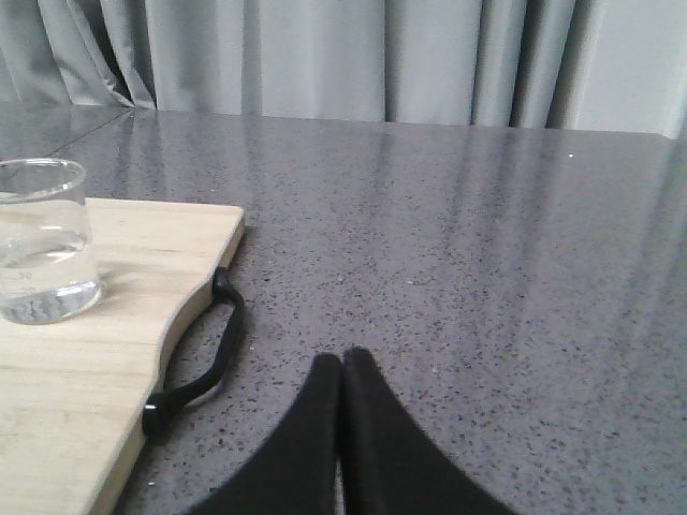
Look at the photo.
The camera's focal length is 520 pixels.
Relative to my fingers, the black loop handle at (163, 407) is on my left.
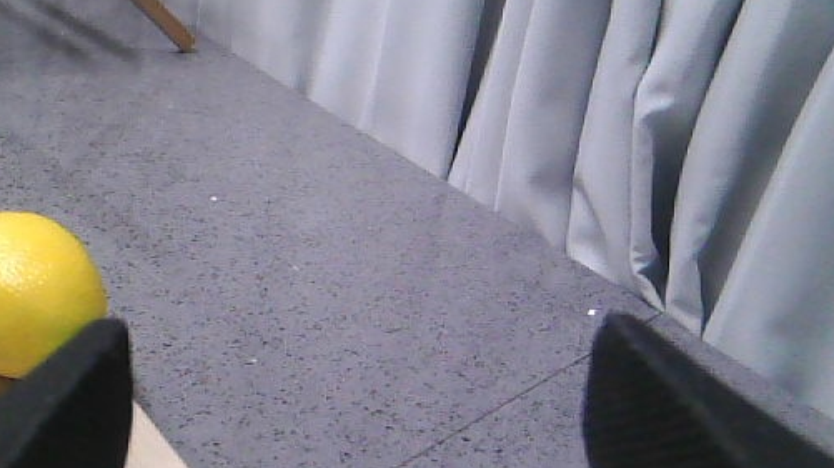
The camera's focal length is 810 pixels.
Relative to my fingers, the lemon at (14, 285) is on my left.
